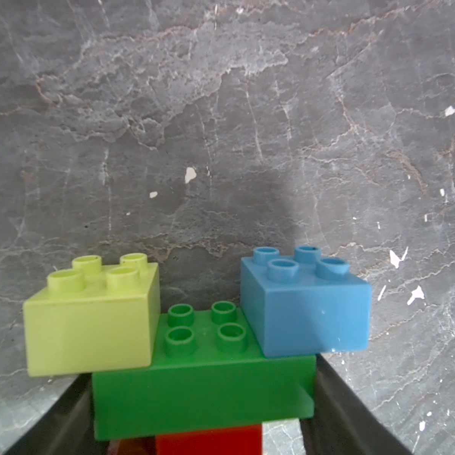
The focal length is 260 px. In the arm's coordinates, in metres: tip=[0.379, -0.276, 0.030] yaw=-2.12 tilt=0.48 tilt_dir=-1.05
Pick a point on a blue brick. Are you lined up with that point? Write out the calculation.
Blue brick: pixel (309, 311)
Spot straight below the gripper: (207, 361)
Gap right in the image ≈ 0.023 m
Gap up in the image ≈ 0.027 m
Image right, in the arm's axes = (cos(yaw), sin(yaw)) = (cos(-2.12), sin(-2.12)) = (-0.522, -0.853)
Image up, in the arm's axes = (-sin(yaw), cos(yaw)) = (0.853, -0.522)
Move = gap right × image right + gap up × image up = 0.023 × (-0.522, -0.853) + 0.027 × (0.853, -0.522) = (0.011, -0.034) m
New position = tip + move = (0.379, -0.276) + (0.011, -0.034) = (0.390, -0.310) m
Length of the move = √(0.011² + (-0.034)²) = 0.036 m
Lined up (within 0.02 m)? 0.036 ≥ 0.02, so no
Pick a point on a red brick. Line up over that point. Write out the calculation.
Red brick: pixel (208, 440)
Spot straight below the gripper: (207, 361)
Gap right in the image ≈ -0.005 m
Gap up in the image ≈ -0.009 m
Image right, in the arm's axes = (cos(yaw), sin(yaw)) = (cos(-2.12), sin(-2.12)) = (-0.522, -0.853)
Image up, in the arm's axes = (-sin(yaw), cos(yaw)) = (0.853, -0.522)
Move = gap right × image right + gap up × image up = -0.005 × (-0.522, -0.853) + (-0.009) × (0.853, -0.522) = (-0.005, 0.009) m
New position = tip + move = (0.379, -0.276) + (-0.005, 0.009) = (0.374, -0.267) m
Length of the move = √((-0.005)² + 0.009²) = 0.010 m
Lined up to begin with (within 0.02 m)? 0.010 < 0.02, so yes
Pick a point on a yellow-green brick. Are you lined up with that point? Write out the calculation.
Yellow-green brick: pixel (88, 330)
Spot straight below the gripper: (207, 361)
Gap right in the image ≈ -0.036 m
Gap up in the image ≈ 0.025 m
Image right, in the arm's axes = (cos(yaw), sin(yaw)) = (cos(-2.12), sin(-2.12)) = (-0.522, -0.853)
Image up, in the arm's axes = (-sin(yaw), cos(yaw)) = (0.853, -0.522)
Move = gap right × image right + gap up × image up = -0.036 × (-0.522, -0.853) + 0.025 × (0.853, -0.522) = (0.040, 0.018) m
New position = tip + move = (0.379, -0.276) + (0.040, 0.018) = (0.419, -0.258) m
Length of the move = √(0.040² + 0.018²) = 0.044 m
Lined up (within 0.02 m)? 0.044 ≥ 0.02, so no
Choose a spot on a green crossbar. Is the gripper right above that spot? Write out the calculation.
Green crossbar: pixel (199, 398)
Spot straight below the gripper: (207, 361)
Gap right in the image ≈ -0.008 m
Gap up in the image ≈ 0.006 m (as if seen from straight overhead; perspective puts the point's pixel below the landing spot)
Image right, in the arm's axes = (cos(yaw), sin(yaw)) = (cos(-2.12), sin(-2.12)) = (-0.522, -0.853)
Image up, in the arm's axes = (-sin(yaw), cos(yaw)) = (0.853, -0.522)
Move = gap right × image right + gap up × image up = -0.008 × (-0.522, -0.853) + 0.006 × (0.853, -0.522) = (0.009, 0.004) m
New position = tip + move = (0.379, -0.276) + (0.009, 0.004) = (0.388, -0.272) m
Length of the move = √(0.009² + 0.004²) = 0.010 m
Lined up (within 0.02 m)? 0.010 < 0.02, so yes
